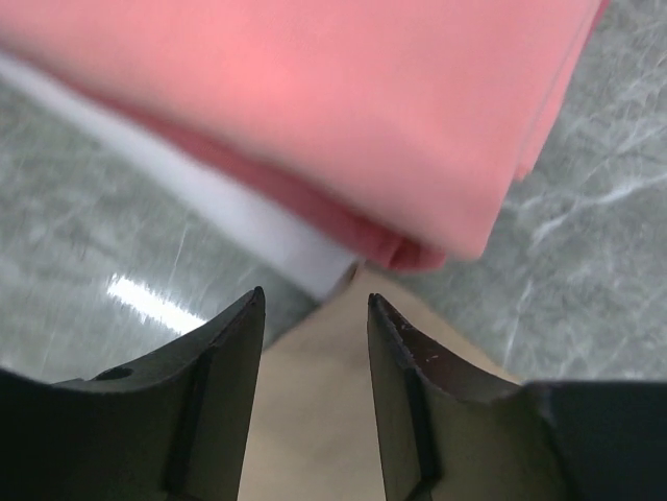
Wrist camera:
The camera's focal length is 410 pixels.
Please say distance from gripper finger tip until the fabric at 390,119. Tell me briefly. My estimate: 6.9 centimetres.
